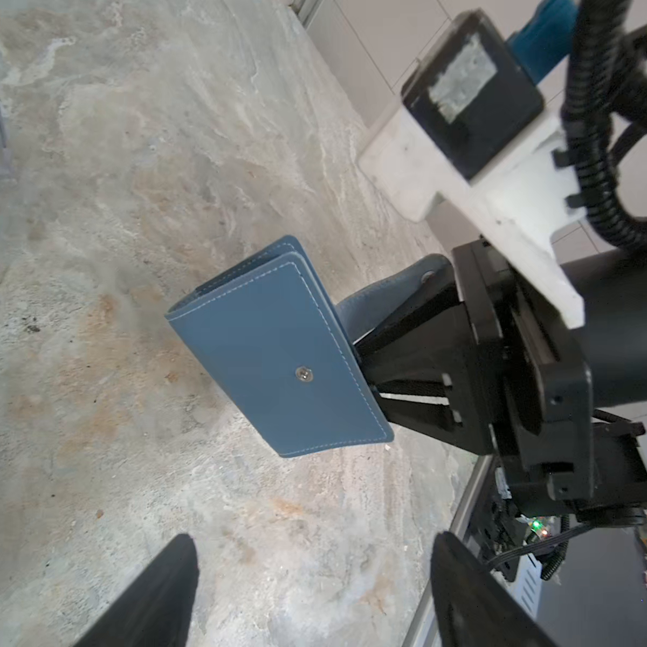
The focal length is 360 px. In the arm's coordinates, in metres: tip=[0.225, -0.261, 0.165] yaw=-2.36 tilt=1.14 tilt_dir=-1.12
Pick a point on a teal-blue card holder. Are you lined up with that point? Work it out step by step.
Teal-blue card holder: pixel (278, 346)
Where the gripper would land if lowered vertically: (146, 577)
Error right in the picture ≈ 0.009 m
Error up in the picture ≈ 0.081 m
Picture right, in the arm's axes = (cos(yaw), sin(yaw)) = (cos(-2.36), sin(-2.36)) = (-0.710, -0.704)
Picture up, in the arm's axes = (-sin(yaw), cos(yaw)) = (0.704, -0.710)
Move = error right × picture right + error up × picture up = 0.009 × (-0.710, -0.704) + 0.081 × (0.704, -0.710) = (0.051, -0.064) m
New position = tip + move = (0.225, -0.261) + (0.051, -0.064) = (0.276, -0.325) m
Length of the move = √(0.051² + (-0.064)²) = 0.082 m
Lined up (within 0.02 m)? 0.082 ≥ 0.02, so no
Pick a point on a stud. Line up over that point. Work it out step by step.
Stud: pixel (305, 373)
Where the gripper would land if lowered vertically: (146, 577)
Error right in the picture ≈ 0.025 m
Error up in the picture ≈ 0.074 m
Picture right, in the arm's axes = (cos(yaw), sin(yaw)) = (cos(-2.36), sin(-2.36)) = (-0.710, -0.704)
Picture up, in the arm's axes = (-sin(yaw), cos(yaw)) = (0.704, -0.710)
Move = error right × picture right + error up × picture up = 0.025 × (-0.710, -0.704) + 0.074 × (0.704, -0.710) = (0.034, -0.070) m
New position = tip + move = (0.225, -0.261) + (0.034, -0.070) = (0.259, -0.331) m
Length of the move = √(0.034² + (-0.070)²) = 0.078 m
Lined up before the move (within 0.02 m)? 0.078 ≥ 0.02, so no
